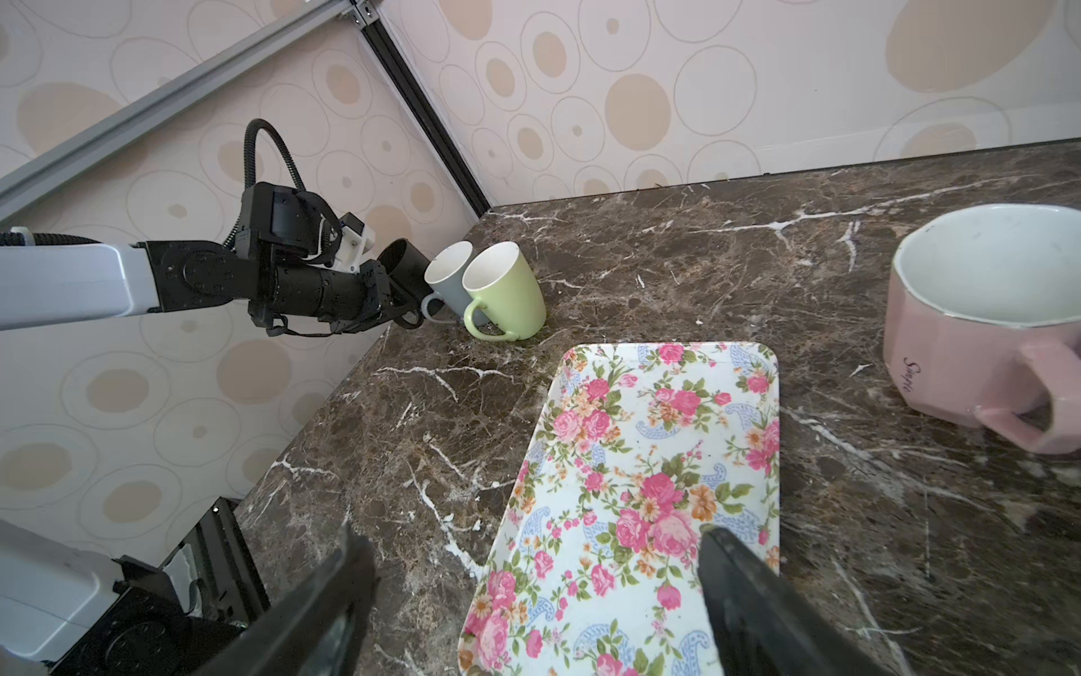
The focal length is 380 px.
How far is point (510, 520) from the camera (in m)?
0.344
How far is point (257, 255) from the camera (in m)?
0.378
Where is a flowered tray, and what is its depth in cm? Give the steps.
Pixel: (651, 456)
Opposite edges: (507, 509), (778, 509)
Size in the image = 778 - 507 = 271 px
Actual size ≈ 21.8 cm
Distance = focal length × actual size / size in the image = 380 × 21.8 / 271 = 30.6 cm
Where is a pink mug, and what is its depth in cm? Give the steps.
Pixel: (985, 275)
Opposite edges: (982, 205), (982, 424)
Size in the image = 424 - 205 = 219 px
Actual size ≈ 11.6 cm
Distance = focal length × actual size / size in the image = 380 × 11.6 / 219 = 20.1 cm
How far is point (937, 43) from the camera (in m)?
0.362
